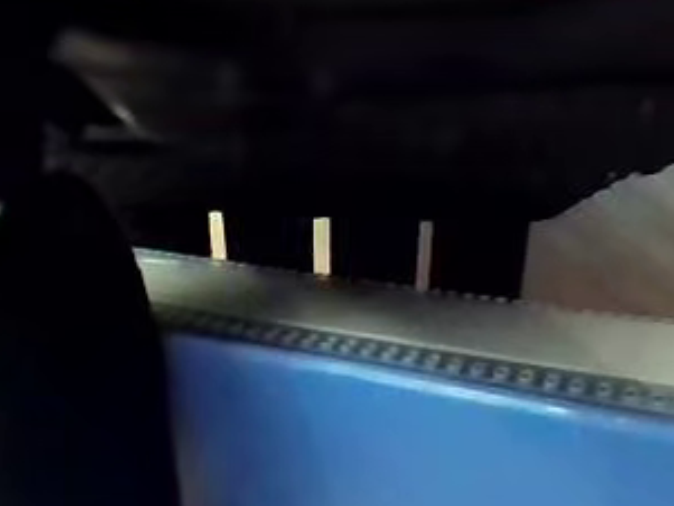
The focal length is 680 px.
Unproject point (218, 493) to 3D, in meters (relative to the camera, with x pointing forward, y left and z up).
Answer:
(0.072, 0.013, -0.026)

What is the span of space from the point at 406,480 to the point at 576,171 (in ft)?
0.114

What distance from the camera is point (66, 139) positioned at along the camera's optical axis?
6.0cm

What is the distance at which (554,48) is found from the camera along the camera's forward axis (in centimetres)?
5.6

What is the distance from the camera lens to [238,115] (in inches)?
2.39

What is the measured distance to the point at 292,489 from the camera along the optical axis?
0.222 feet

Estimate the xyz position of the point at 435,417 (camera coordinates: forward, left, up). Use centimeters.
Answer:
(5.9, -0.9, -1.5)

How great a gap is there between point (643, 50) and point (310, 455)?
0.046 metres

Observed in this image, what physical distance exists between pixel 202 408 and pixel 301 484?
0.013 metres

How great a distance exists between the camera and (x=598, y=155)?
67 mm

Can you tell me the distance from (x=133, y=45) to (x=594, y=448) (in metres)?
0.048

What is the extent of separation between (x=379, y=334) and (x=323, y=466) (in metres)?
0.015

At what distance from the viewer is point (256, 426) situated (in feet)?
0.220

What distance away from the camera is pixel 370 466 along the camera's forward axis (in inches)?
2.49

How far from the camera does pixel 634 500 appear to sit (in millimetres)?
53

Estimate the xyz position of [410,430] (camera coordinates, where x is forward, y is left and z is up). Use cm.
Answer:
(6.1, -0.7, -1.6)

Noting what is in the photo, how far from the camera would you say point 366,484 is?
0.064 meters

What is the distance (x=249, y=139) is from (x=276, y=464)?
32 millimetres
